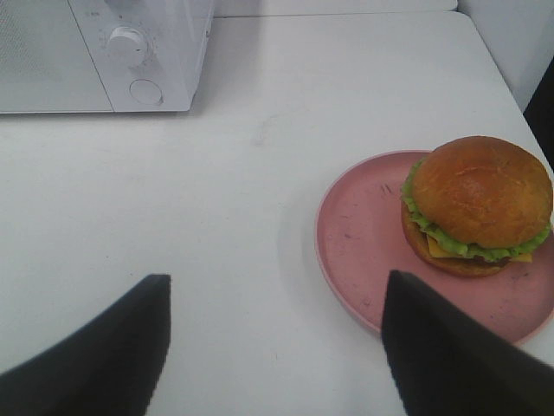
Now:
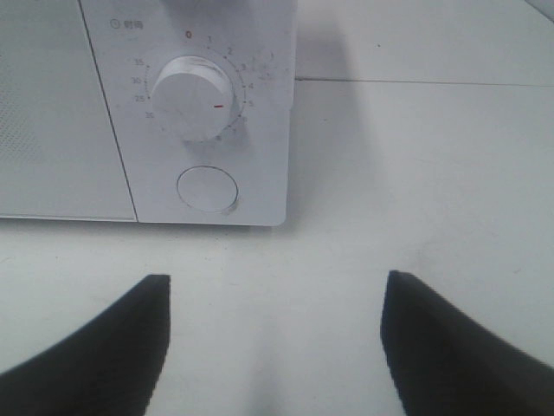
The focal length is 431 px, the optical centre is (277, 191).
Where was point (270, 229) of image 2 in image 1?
[187, 114]
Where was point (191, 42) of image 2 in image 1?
[122, 20]
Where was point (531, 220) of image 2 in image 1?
[335, 104]
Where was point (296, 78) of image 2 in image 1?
[220, 16]
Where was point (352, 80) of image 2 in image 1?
[261, 15]
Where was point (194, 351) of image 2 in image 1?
[143, 168]
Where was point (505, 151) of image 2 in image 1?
[343, 63]
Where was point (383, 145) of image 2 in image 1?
[267, 62]
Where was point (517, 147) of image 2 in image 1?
[351, 60]
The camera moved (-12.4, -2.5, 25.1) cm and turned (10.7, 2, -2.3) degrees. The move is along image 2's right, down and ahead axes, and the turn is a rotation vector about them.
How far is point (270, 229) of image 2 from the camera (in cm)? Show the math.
In image 1: (187, 114)
Lens distortion: small
With the camera's turn undone = (187, 114) rotated by (-10.7, -2, 2.3) degrees = (174, 191)
Parallax in x = 174 - 270 = -96 px
Pixels from centre = 174 - 277 = -103 px
Depth = (focal length * move right - pixels from centre * move ahead) / parallax = (431 * (-12.4) - (-103) * 25.1) / (-96) = (-5344.4 - (-2585.3)) / (-96) = -2759.1 / (-96) = 28.7 cm
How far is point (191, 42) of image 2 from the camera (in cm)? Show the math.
In image 1: (122, 20)
Lens distortion: small
With the camera's turn undone = (122, 20) rotated by (-10.7, -2, 2.3) degrees = (119, 100)
Parallax in x = 119 - 191 = -72 px
Pixels from centre = 119 - 277 = -158 px
Depth = (focal length * move right - pixels from centre * move ahead) / parallax = (431 * (-12.4) - (-158) * 25.1) / (-72) = (-5344.4 - (-3965.8)) / (-72) = -1378.6 / (-72) = 19.1 cm
